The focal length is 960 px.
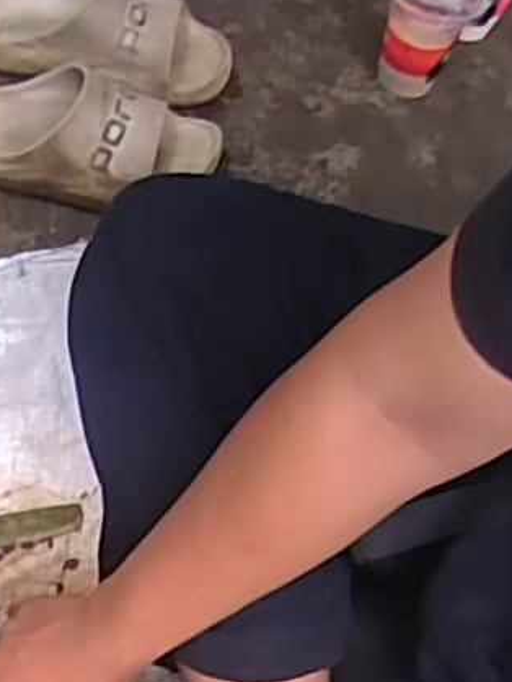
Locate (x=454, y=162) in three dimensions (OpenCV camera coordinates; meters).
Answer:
(0.201, -0.181, 1.045)

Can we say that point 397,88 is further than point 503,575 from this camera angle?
Yes

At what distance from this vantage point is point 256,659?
56.5 cm

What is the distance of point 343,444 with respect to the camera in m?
0.43

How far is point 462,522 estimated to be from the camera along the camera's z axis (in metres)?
0.51

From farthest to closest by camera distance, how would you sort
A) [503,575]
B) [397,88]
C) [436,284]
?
[397,88] > [503,575] > [436,284]

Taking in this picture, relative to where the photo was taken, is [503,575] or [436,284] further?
[503,575]

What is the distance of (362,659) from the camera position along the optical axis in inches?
22.67

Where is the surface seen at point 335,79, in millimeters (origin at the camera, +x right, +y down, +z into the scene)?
(83, -285, 1109)

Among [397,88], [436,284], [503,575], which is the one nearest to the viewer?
[436,284]

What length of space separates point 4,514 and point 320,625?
28.7 centimetres

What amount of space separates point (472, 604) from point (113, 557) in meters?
0.21

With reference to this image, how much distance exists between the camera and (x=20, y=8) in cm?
105.1

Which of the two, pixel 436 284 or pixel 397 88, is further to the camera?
pixel 397 88

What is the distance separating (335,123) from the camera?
1.07m

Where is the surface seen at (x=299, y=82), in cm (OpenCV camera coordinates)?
(4.4, -28.1, 109.9)

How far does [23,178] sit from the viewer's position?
2.992ft

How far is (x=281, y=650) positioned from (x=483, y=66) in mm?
790

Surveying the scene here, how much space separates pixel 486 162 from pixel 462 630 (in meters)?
0.65

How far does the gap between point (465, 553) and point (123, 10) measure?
69.7 centimetres

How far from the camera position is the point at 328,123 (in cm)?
106.6

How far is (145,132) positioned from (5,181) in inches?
5.63

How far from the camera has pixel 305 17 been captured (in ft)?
3.83
